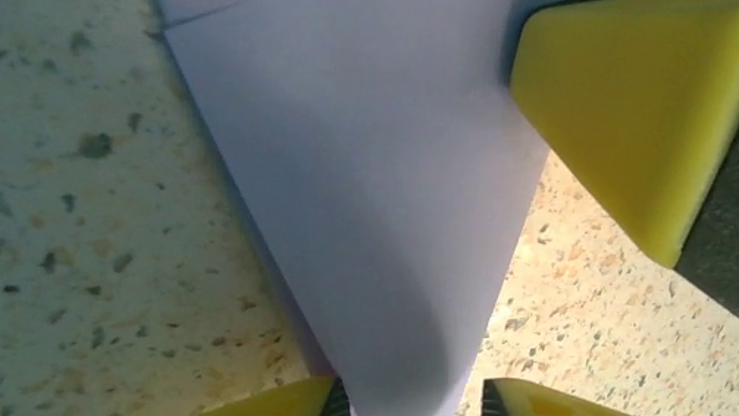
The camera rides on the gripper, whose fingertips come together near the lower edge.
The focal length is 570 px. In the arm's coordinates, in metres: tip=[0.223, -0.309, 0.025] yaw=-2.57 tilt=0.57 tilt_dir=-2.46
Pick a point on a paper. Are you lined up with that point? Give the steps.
Paper: pixel (343, 49)
Where the gripper would land: (370, 353)
Offset right in the picture ≈ -0.003 m
Offset up in the picture ≈ 0.055 m
Picture right, in the arm's axes = (cos(yaw), sin(yaw)) = (cos(-2.57), sin(-2.57)) = (-0.841, -0.541)
Picture up, in the arm's axes = (-sin(yaw), cos(yaw)) = (0.541, -0.841)
Move = offset right * picture right + offset up * picture up = -0.003 * (-0.841, -0.541) + 0.055 * (0.541, -0.841) = (0.032, -0.045) m
New position = tip + move = (0.223, -0.309) + (0.032, -0.045) = (0.255, -0.354) m
Distance to move = sqrt(0.032^2 + (-0.045)^2) = 0.055 m
Lined up (within 0.02 m)? 0.055 >= 0.02, so no
